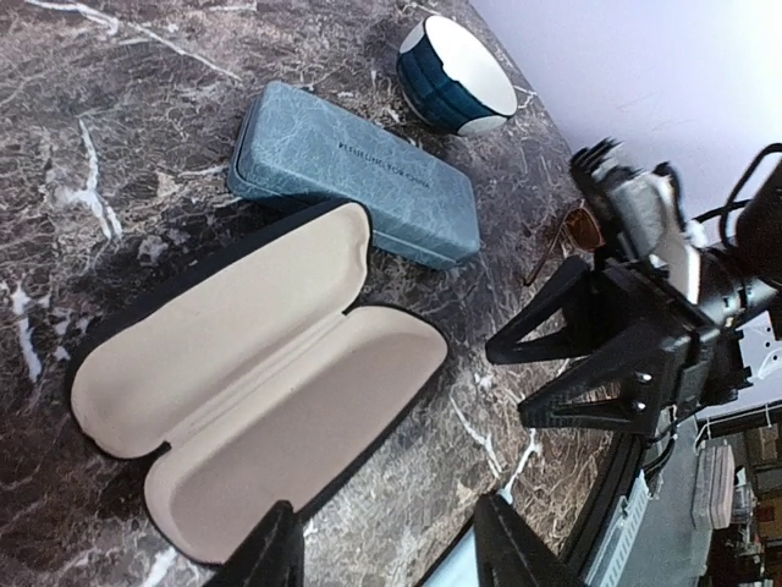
Query: With depth held fixed, what translation aligns the gripper with the blue-grey case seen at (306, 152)? Roughly is fine. Reply in plain English.
Result: The sideways and vertical offset from the gripper's axis to the blue-grey case is 2 in left and 3 in up.
Query: How far forward of the tool tip is the blue-grey case, along the tool axis? Roughly is fine. Reply in plain English.
Result: Moving straight along its axis, the tool tip reaches the level of the blue-grey case after 6 in.
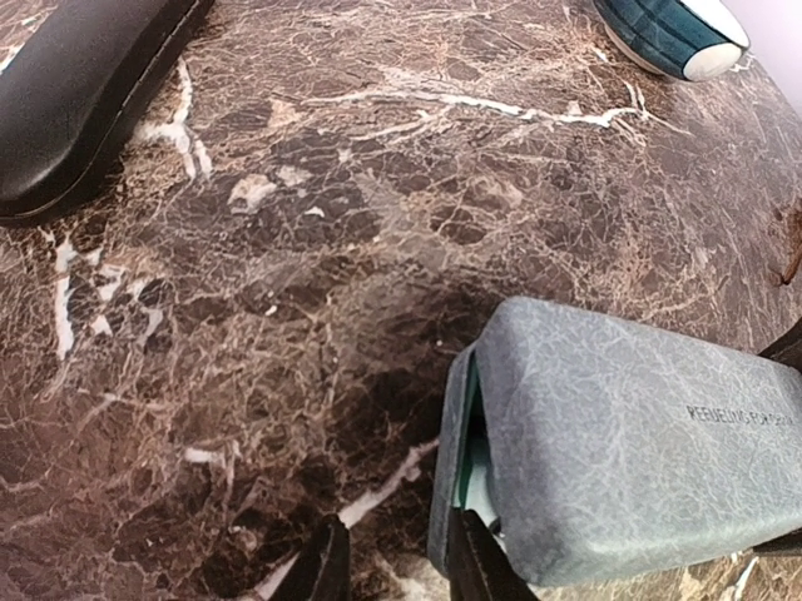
Query: With depth held fixed, what translation aligns the gripper with the bowl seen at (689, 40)? Roughly is fine. Reply in plain English.
Result: The sideways and vertical offset from the gripper's axis to the bowl is 6 in right and 6 in up.
Query: How far forward of the tool tip is the bowl, along the tool axis? Roughly is fine. Reply in plain English.
Result: Moving straight along its axis, the tool tip reaches the level of the bowl after 6 in.
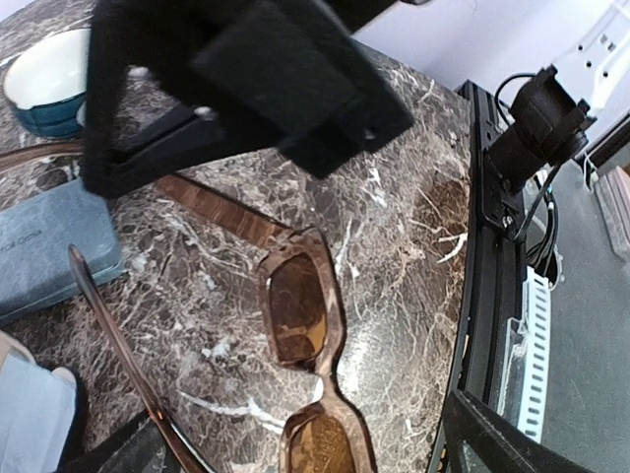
Query: With depth held fixed, what translation aligns the gripper with the blue-grey case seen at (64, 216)? Roughly is fine. Reply in plain English.
Result: The sideways and vertical offset from the gripper's axis to the blue-grey case is 6 in left and 1 in up.
Query: How far forward of the tool tip is the blue-grey case, along the tool axis? Roughly is fine. Reply in plain English.
Result: Moving straight along its axis, the tool tip reaches the level of the blue-grey case after 4 in.
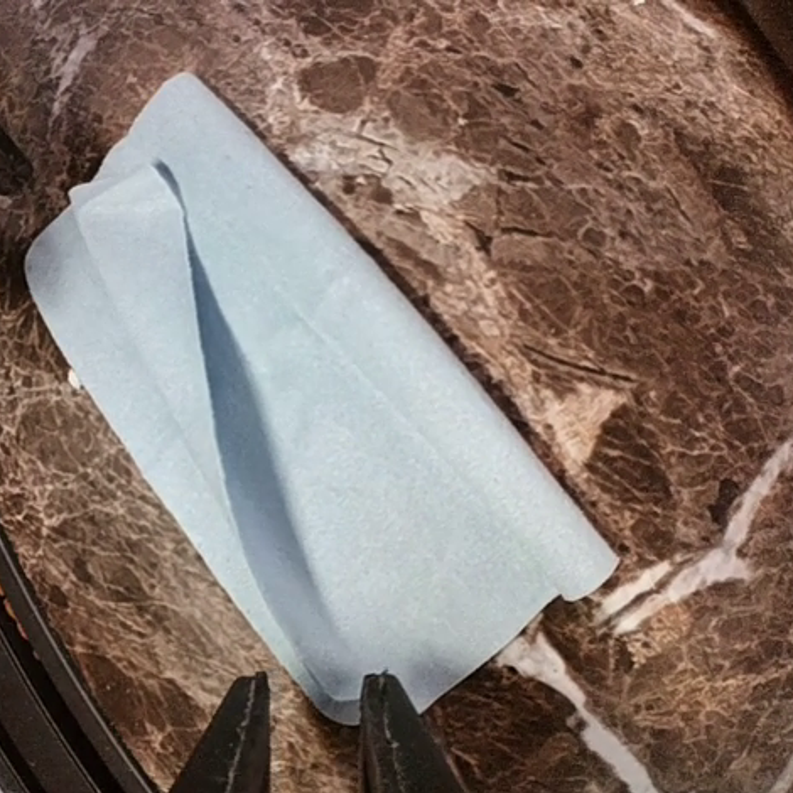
Query: With depth held fixed, what translation aligns the gripper with the pale blue cloth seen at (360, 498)? Roughly is fine. Reply in plain English.
Result: The sideways and vertical offset from the gripper's axis to the pale blue cloth is 0 in right and 1 in up.
Query: How far forward of the tool tip is the pale blue cloth, along the tool axis? Roughly is fine. Reply in plain English.
Result: Moving straight along its axis, the tool tip reaches the level of the pale blue cloth after 1 in.
